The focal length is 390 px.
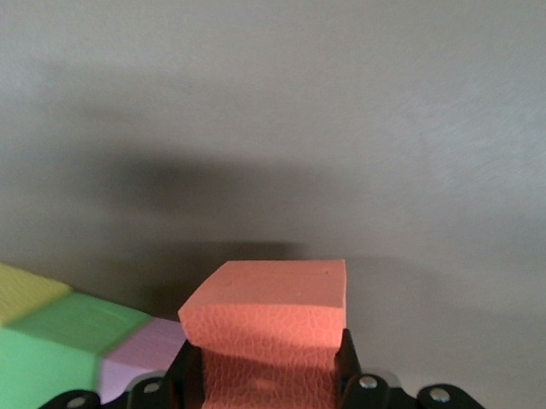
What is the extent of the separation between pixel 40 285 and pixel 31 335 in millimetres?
55

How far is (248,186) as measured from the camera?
0.24m

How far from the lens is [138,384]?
118mm

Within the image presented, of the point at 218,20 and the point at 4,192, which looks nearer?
the point at 218,20

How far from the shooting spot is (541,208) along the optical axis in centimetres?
22.0

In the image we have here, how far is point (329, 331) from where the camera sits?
0.14 m

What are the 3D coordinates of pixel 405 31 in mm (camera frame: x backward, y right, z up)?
(-222, 77, 100)

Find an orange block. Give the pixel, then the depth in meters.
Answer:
(269, 347), 0.141 meters

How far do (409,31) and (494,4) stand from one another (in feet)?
0.16

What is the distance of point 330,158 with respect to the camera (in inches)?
9.31

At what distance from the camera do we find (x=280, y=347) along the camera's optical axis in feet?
0.46

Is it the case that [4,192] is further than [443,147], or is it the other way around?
[4,192]

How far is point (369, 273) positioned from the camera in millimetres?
241

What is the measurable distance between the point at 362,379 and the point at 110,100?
0.22 meters

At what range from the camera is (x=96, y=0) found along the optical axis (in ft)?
0.82

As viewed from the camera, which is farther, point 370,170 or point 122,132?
point 122,132

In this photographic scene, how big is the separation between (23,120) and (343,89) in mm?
209

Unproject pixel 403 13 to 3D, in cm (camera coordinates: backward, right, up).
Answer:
(-22.1, 7.5, 11.0)
